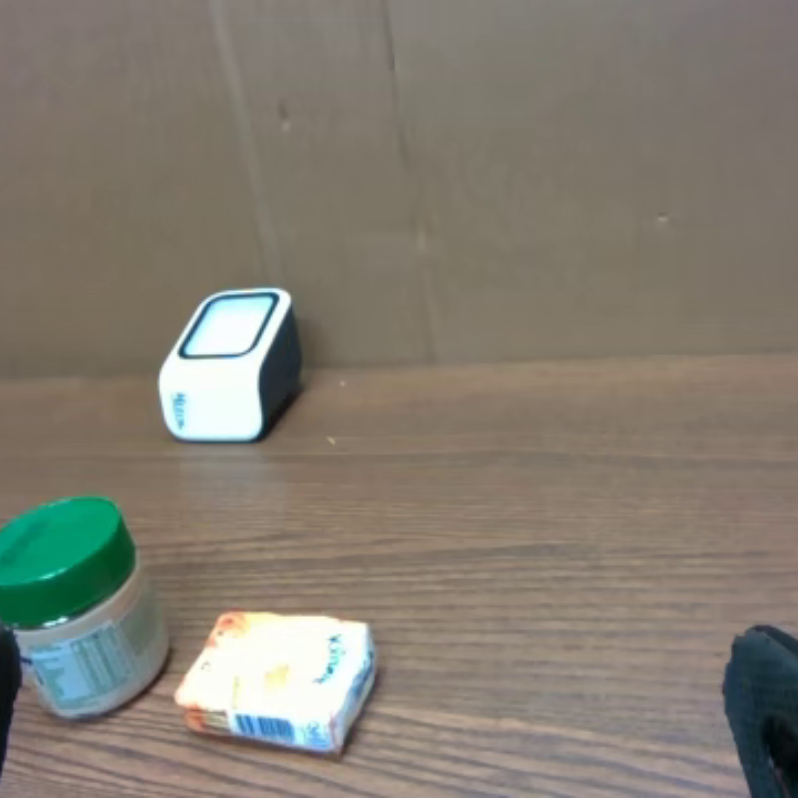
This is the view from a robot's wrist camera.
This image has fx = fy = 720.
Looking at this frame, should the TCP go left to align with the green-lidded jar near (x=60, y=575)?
Yes
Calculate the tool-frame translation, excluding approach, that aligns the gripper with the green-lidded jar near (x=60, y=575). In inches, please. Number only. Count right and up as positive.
-5.5, -4.9
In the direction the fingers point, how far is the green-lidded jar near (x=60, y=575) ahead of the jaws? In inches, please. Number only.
6.8
